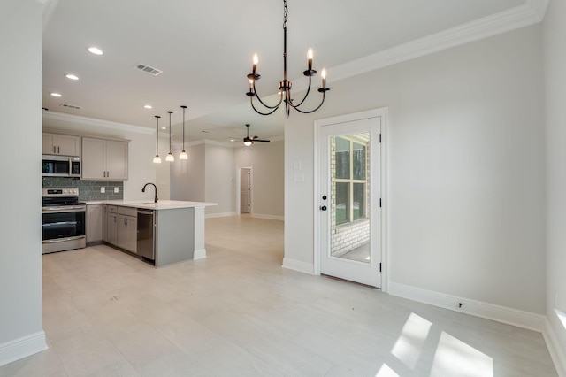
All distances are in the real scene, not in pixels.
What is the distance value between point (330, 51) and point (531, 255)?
2714mm

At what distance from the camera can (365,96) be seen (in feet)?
10.6

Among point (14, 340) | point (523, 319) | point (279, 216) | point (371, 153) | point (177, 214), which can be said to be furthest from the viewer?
point (279, 216)

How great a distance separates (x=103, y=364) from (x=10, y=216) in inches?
48.2

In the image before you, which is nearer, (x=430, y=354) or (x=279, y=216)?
(x=430, y=354)

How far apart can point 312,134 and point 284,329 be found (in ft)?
8.03

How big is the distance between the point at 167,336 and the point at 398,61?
3.52 meters

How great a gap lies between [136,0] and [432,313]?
3801 mm

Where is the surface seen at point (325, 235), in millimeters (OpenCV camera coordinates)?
(569, 641, 3637)

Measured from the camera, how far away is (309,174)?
3760 millimetres

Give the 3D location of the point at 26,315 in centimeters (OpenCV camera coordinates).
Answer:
(-187, 93, 196)

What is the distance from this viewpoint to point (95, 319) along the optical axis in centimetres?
250

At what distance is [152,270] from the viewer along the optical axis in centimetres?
394

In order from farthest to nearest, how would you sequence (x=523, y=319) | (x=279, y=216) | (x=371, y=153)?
(x=279, y=216), (x=371, y=153), (x=523, y=319)

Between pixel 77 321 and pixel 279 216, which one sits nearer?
pixel 77 321

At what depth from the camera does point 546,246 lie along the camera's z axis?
7.33ft

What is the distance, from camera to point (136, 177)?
21.2ft

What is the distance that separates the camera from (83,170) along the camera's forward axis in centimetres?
544

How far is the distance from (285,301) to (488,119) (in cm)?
265

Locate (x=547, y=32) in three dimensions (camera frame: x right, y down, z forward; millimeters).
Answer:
(2089, -1231, 2119)

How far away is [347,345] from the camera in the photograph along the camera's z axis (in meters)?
2.08

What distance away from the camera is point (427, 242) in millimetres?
2820

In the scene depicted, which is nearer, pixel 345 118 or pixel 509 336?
pixel 509 336
